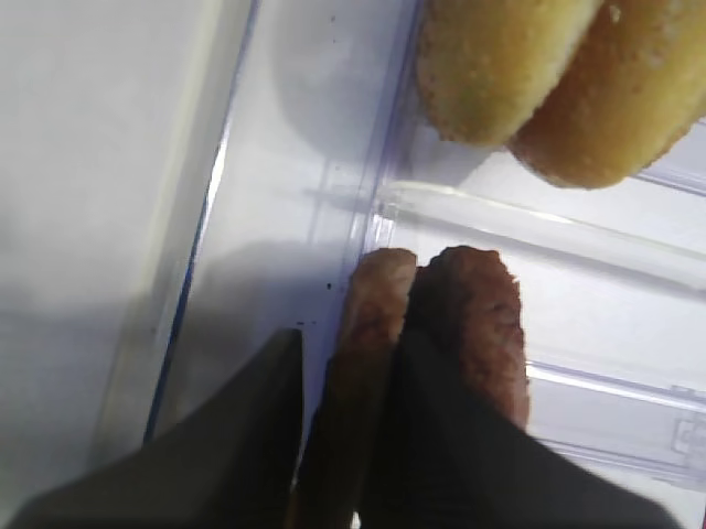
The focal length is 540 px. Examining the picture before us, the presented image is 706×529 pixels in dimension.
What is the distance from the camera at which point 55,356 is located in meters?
0.184

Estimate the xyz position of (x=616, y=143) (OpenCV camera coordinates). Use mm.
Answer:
(63, -25, 132)

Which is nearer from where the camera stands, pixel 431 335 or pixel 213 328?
pixel 431 335

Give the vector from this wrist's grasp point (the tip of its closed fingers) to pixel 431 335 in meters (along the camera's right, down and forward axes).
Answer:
(0.019, -0.004, 0.008)

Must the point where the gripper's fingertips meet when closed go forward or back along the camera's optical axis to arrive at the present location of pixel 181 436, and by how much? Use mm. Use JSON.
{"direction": "back", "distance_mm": 49}

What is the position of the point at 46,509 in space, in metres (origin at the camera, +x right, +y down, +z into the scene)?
(-0.030, 0.025, 0.053)

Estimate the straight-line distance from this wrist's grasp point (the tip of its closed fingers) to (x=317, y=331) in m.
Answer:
0.079

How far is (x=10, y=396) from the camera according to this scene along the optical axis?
0.182m

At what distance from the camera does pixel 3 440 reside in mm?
181

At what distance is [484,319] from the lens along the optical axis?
0.118 meters

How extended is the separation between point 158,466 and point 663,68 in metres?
0.127

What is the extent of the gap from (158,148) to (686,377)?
22.4 centimetres

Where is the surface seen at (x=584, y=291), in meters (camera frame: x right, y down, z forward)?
(0.090, 0.017, 0.215)

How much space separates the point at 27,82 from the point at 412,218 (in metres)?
0.141

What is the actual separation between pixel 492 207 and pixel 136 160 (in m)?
0.132

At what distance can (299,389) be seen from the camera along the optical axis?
11.2 cm

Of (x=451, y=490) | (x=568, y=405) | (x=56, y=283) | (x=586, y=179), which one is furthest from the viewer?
(x=568, y=405)

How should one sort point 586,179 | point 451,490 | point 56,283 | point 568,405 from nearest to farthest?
1. point 451,490
2. point 586,179
3. point 56,283
4. point 568,405

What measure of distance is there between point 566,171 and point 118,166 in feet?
0.476

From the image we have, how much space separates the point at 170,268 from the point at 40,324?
4.6 centimetres

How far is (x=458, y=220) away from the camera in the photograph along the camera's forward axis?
8.17 inches

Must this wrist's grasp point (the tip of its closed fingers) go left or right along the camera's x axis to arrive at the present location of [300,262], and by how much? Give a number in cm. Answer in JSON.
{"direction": "left", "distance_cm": 2.0}

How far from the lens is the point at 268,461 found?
0.261 ft

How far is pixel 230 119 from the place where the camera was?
19.4 cm

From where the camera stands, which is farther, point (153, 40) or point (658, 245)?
point (658, 245)

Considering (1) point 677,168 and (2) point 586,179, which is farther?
(1) point 677,168

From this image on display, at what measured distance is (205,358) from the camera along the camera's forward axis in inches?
7.62
